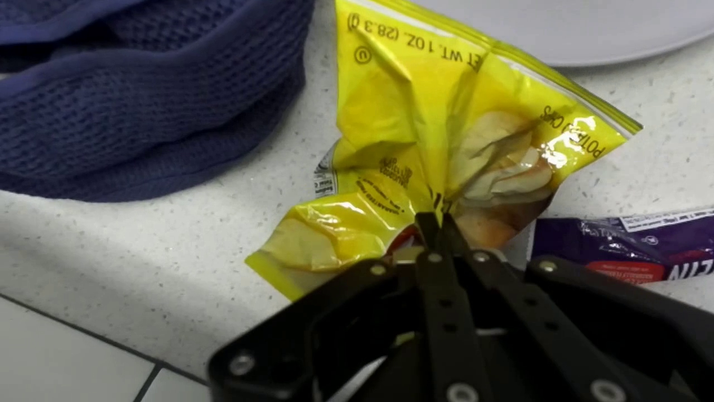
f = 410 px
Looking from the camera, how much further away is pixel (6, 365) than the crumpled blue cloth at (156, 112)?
7.3cm
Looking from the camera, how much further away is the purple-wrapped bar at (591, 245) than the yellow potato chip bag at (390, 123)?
5.7cm
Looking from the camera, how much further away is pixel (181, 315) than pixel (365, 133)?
12.3cm
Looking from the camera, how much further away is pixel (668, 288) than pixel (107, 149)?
5.7cm
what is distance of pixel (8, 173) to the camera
19.9cm
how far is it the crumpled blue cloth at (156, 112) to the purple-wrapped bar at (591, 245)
21.9cm
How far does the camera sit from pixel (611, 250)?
20.7cm
